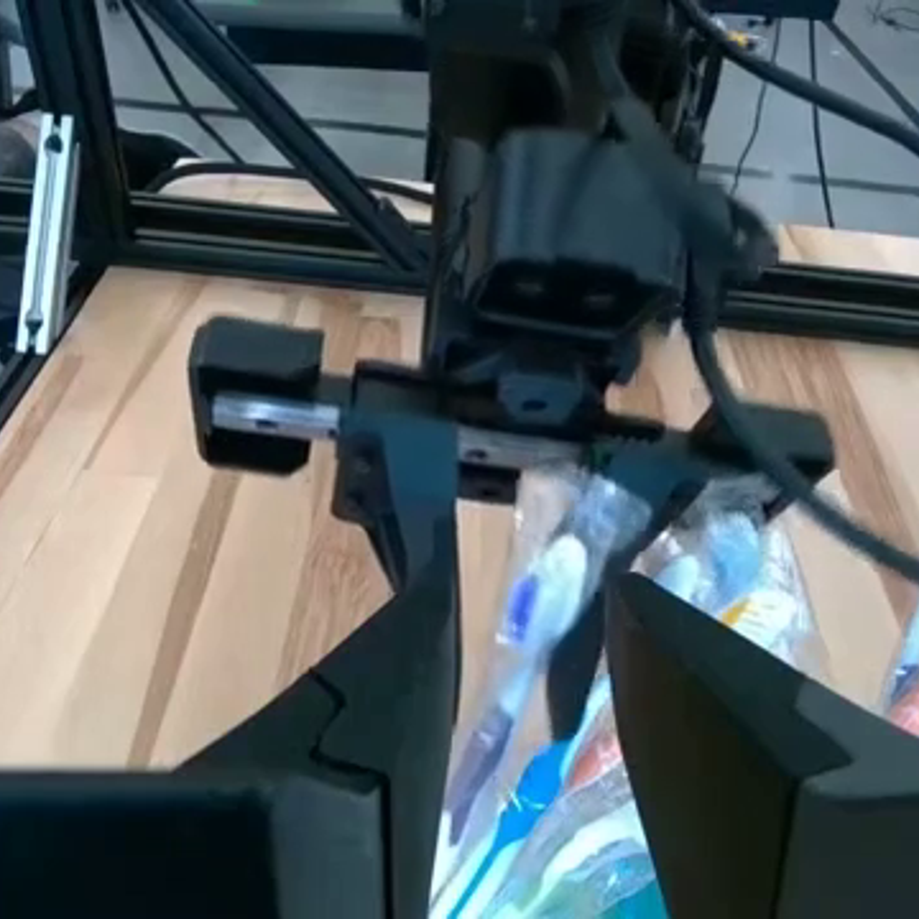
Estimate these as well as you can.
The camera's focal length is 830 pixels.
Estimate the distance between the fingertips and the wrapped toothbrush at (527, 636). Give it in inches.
3.8 in.
